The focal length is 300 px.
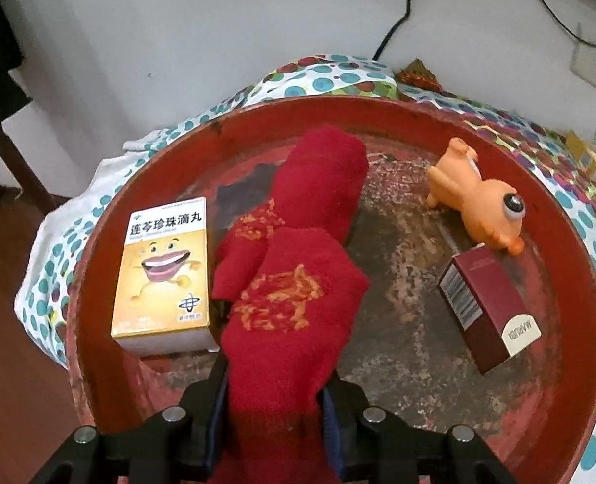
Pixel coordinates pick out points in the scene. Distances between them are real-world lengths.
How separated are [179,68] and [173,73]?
0.018 metres

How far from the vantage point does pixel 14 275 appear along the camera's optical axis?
3.195 feet

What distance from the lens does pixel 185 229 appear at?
0.156m

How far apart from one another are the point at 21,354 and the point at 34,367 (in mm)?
118

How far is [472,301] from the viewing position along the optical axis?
130 mm

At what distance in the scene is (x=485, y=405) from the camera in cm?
11.5

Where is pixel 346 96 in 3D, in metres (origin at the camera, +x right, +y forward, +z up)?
(0.044, 0.241, 0.128)

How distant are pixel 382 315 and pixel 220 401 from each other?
102mm

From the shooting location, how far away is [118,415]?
10.1 centimetres

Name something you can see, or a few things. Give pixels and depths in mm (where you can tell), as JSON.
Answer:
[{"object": "yellow box", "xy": [163, 276], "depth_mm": 137}, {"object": "red sock", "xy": [291, 310], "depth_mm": 94}, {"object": "dark red box", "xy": [487, 310], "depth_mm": 121}, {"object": "red tray", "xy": [580, 252]}]

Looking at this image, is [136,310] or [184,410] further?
[136,310]

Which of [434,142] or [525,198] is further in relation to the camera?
[434,142]

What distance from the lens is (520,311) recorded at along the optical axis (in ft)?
0.389

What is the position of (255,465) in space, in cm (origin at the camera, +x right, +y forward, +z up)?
(-1.2, 7.3, -6.8)

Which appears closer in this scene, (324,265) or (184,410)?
(184,410)

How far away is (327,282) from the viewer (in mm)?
98

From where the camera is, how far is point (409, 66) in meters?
0.350

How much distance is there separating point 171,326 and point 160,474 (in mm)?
81
